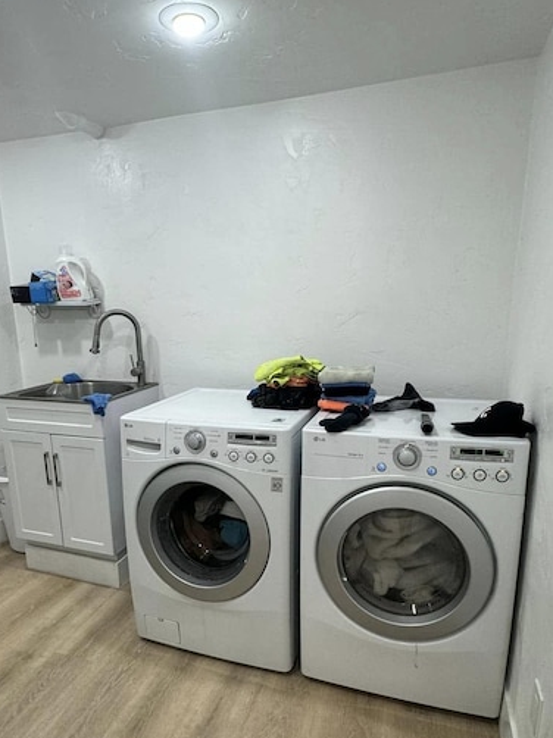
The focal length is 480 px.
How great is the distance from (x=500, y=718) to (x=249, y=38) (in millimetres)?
2349

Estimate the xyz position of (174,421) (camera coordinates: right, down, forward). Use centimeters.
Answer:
(-38, 20, 169)

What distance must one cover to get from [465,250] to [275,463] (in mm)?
1246

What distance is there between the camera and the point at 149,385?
8.15 feet

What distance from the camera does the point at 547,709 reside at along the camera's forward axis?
1030 millimetres

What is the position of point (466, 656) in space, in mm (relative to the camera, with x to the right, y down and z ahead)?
(588, 907, 1453)

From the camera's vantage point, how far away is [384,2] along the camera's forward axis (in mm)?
1582

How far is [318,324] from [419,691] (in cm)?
154

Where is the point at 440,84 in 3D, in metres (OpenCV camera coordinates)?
(0.63, -1.10, 2.10)

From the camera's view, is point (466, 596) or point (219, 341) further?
point (219, 341)

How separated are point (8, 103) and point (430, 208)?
1880 mm

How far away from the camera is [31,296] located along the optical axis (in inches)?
98.8

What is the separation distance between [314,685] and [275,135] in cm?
228

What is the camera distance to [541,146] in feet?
5.77

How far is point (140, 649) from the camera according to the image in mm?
1777

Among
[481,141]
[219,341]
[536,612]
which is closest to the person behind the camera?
[536,612]

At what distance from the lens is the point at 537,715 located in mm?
1097

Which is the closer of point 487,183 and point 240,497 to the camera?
point 240,497

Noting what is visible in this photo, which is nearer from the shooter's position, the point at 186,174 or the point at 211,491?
the point at 211,491

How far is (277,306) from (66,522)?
148cm

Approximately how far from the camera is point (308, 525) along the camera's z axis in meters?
1.55

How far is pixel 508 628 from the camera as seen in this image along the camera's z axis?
143 cm

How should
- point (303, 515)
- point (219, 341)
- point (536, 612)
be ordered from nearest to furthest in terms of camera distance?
point (536, 612) < point (303, 515) < point (219, 341)
